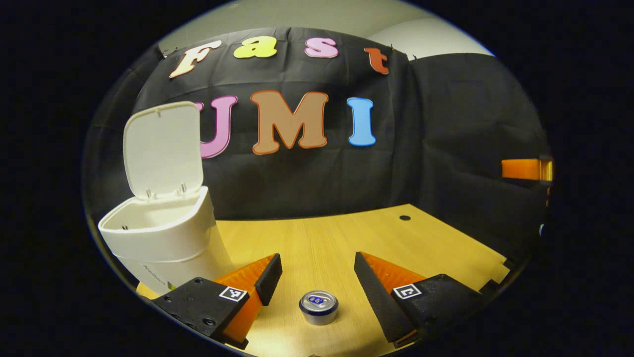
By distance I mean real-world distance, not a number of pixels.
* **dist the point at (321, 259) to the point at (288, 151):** 48.1cm
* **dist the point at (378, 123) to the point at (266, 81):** 57.7cm
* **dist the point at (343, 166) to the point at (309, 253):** 46.5cm
